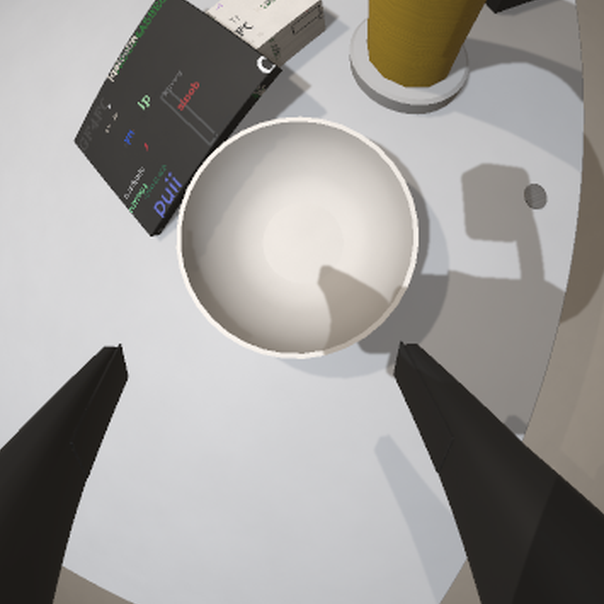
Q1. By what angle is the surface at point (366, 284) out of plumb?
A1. 39 degrees

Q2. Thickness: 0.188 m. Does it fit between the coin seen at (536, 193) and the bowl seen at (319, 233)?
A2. No

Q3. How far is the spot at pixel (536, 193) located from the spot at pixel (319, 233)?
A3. 0.169 m

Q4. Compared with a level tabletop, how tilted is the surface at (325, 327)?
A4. 60 degrees

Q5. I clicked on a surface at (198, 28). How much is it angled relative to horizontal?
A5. 20 degrees

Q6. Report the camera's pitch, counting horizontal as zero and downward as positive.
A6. 83 degrees

